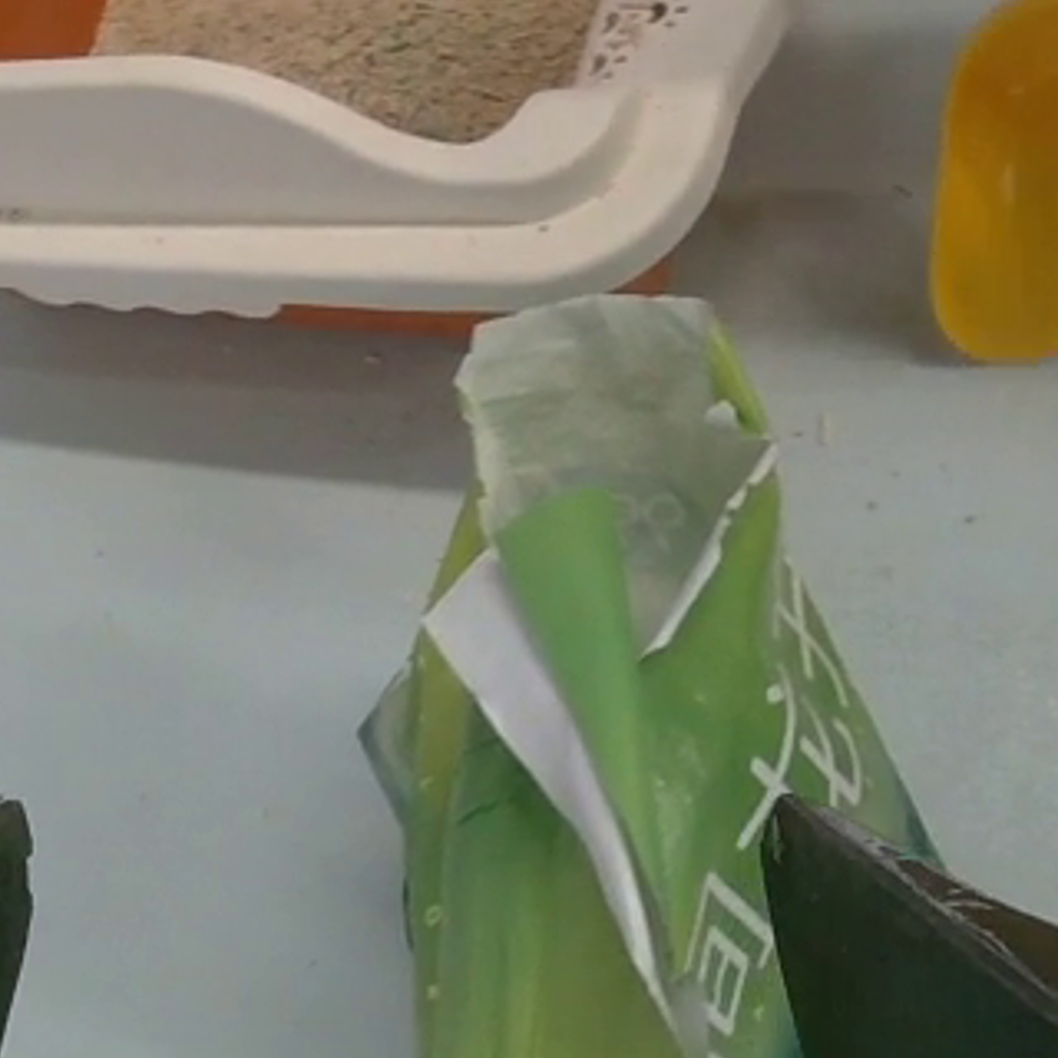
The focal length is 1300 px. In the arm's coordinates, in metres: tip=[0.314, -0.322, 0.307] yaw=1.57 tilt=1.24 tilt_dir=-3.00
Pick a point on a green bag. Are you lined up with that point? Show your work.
Green bag: pixel (619, 682)
Spot straight below the gripper: (493, 863)
Offset right in the picture ≈ 0.022 m
Offset up in the picture ≈ 0.019 m
Picture right, in the arm's axes = (cos(yaw), sin(yaw)) = (cos(1.57), sin(1.57)) = (0.001, 1.000)
Picture up, in the arm's axes = (-sin(yaw), cos(yaw)) = (-1.000, 0.001)
Move = offset right × picture right + offset up × picture up = 0.022 × (0.001, 1.000) + 0.019 × (-1.000, 0.001) = (-0.019, 0.022) m
Goal = tip + move = (0.314, -0.322) + (-0.019, 0.022) = (0.295, -0.300) m
Distance to move = √((-0.019)² + 0.022²) = 0.029 m
Lined up (within 0.02 m)? 0.029 ≥ 0.02, so no
